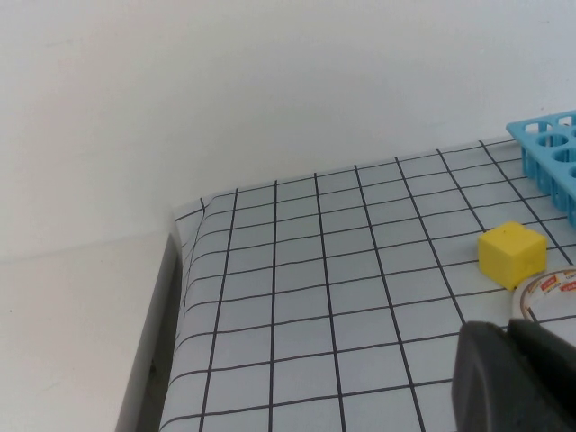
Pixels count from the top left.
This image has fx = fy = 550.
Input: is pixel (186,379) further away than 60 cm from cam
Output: no
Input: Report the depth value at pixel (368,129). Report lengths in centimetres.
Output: Somewhere near 65.0 cm.
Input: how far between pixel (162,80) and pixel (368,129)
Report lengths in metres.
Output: It comes to 0.244 m.
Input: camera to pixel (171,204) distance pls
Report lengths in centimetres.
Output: Roughly 70.7 cm from the viewpoint.
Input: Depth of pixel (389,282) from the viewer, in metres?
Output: Depth: 0.474 m.
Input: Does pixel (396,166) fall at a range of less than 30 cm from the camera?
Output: no
